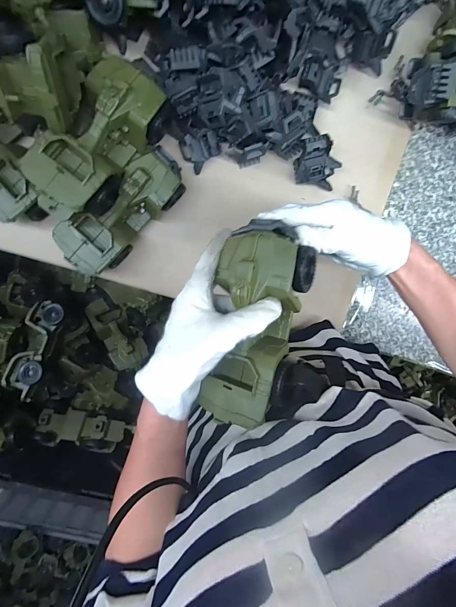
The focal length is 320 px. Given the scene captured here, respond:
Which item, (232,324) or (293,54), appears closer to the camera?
(232,324)

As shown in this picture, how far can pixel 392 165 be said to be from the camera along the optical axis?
0.481 metres

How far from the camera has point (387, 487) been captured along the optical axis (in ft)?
0.601

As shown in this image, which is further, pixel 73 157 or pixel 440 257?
pixel 440 257

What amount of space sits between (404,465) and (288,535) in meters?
0.080

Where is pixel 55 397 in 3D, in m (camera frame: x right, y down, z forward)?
(-0.379, 0.207, 0.700)

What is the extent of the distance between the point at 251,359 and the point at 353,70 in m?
0.433

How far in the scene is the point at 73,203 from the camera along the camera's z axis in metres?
0.347

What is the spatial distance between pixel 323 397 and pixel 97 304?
1.891 feet

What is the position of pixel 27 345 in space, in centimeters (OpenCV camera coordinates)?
(-39.2, 8.3, 62.5)

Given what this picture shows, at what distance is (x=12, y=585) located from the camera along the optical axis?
3.403 ft

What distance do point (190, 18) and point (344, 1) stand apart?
19.5 cm

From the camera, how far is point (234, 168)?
469mm

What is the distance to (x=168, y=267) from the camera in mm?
492

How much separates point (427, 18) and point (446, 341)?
1.509ft

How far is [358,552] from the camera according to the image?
0.553 ft

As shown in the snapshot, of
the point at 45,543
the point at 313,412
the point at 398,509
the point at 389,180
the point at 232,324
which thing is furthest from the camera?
the point at 45,543

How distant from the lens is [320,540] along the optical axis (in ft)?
0.594

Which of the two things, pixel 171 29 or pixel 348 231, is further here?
pixel 171 29

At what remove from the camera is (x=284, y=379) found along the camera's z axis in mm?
300

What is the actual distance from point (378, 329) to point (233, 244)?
33.7 cm

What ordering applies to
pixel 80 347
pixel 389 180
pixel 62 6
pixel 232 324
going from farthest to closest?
pixel 80 347 → pixel 389 180 → pixel 62 6 → pixel 232 324

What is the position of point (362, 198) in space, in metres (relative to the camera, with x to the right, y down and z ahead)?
(0.203, -0.159, 0.481)
